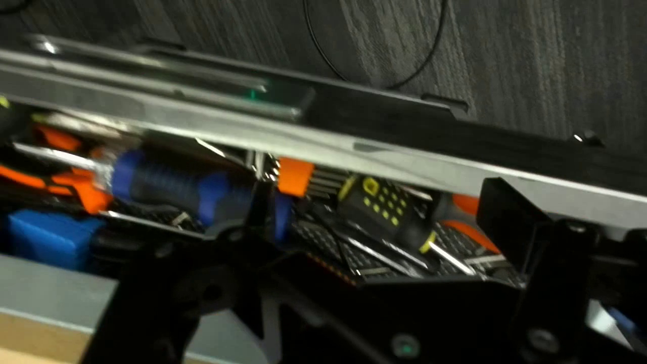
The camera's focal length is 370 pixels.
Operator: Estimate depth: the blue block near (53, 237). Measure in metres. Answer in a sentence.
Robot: The z-distance from the camera to the blue block near (53, 237) is 0.270 m.
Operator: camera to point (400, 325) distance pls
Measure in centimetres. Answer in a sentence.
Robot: Along the camera's viewing axis, point (400, 325) is 7.4 cm out.
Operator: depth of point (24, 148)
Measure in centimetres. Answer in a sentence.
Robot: Point (24, 148) lies at roughly 24.4 cm from the camera.
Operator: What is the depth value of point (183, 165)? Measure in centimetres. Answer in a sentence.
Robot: From the lens, point (183, 165) is about 24.0 cm away.
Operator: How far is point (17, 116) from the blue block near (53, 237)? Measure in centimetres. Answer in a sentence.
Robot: Measured point to point, point (17, 116) and the blue block near (53, 237) are 9.9 cm apart.
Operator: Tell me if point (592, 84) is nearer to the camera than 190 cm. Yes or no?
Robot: Yes
